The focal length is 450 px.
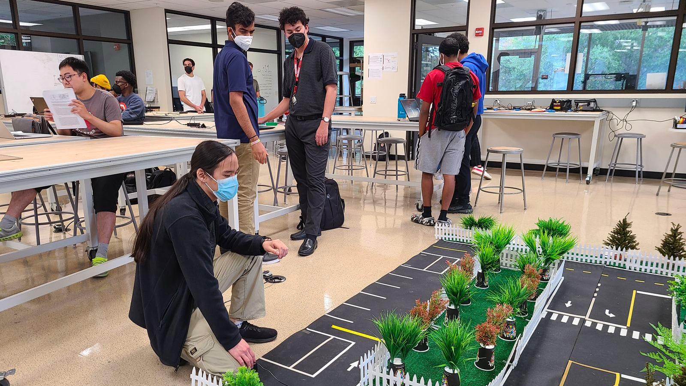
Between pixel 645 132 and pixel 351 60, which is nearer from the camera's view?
pixel 645 132

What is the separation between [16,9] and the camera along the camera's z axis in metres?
7.45

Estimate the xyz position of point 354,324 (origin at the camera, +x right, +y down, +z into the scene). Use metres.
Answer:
(0.05, 0.62, 2.12)

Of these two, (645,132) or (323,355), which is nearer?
(323,355)

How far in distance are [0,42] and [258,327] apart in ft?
26.6

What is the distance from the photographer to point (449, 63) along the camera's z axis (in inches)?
138

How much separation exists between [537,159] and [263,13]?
5891 millimetres

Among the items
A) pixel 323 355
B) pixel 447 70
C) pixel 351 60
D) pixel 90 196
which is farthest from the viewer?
pixel 351 60

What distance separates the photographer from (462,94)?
3402mm

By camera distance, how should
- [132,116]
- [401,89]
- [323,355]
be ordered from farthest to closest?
[401,89] → [132,116] → [323,355]

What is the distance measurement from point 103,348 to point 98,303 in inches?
20.8

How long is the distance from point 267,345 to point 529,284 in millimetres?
1193

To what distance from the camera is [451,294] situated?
6.57 ft

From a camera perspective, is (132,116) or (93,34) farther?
(93,34)

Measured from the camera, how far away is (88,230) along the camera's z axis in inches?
113

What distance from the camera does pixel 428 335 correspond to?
1787 millimetres

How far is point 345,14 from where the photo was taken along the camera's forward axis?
9.24 metres

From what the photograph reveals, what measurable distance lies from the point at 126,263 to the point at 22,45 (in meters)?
7.08

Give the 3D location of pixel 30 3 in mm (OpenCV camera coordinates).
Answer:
(-5307, -3224, 7648)

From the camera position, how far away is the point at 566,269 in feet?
8.80

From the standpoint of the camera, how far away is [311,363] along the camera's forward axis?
1.80 m

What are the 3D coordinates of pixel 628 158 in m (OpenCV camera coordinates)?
(3.82, -0.46, 6.02)

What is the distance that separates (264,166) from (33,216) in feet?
12.9
